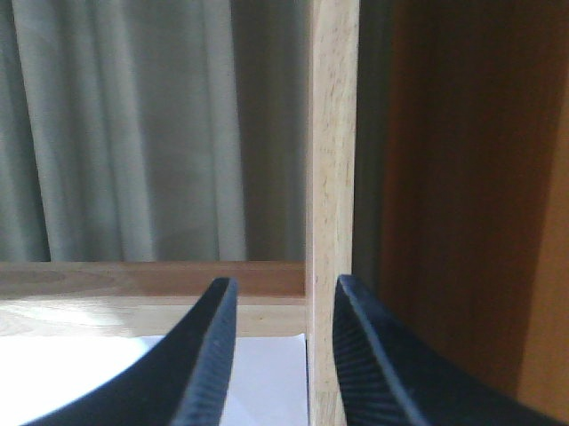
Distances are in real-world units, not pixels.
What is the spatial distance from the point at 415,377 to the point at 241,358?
268mm

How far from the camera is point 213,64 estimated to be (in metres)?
0.586

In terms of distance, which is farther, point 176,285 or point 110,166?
point 110,166

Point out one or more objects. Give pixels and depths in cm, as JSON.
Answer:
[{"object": "wooden post", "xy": [330, 177], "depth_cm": 15.5}]

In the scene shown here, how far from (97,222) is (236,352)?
0.391 m

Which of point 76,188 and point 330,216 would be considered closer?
point 330,216

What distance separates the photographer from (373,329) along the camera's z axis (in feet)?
0.302

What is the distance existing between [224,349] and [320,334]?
6.0 centimetres

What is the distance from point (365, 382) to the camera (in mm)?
100

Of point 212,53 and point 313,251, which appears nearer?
point 313,251

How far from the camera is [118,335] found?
37.0cm

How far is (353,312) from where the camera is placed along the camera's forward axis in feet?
0.343

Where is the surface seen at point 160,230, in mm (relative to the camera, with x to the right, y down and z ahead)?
(-179, 46, 637)

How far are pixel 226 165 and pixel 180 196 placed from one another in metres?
0.084

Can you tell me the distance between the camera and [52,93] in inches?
22.15

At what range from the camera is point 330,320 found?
0.161 metres

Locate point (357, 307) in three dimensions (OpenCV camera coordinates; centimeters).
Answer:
(1.7, 2.5, 10.2)

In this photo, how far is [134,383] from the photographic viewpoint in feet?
0.227
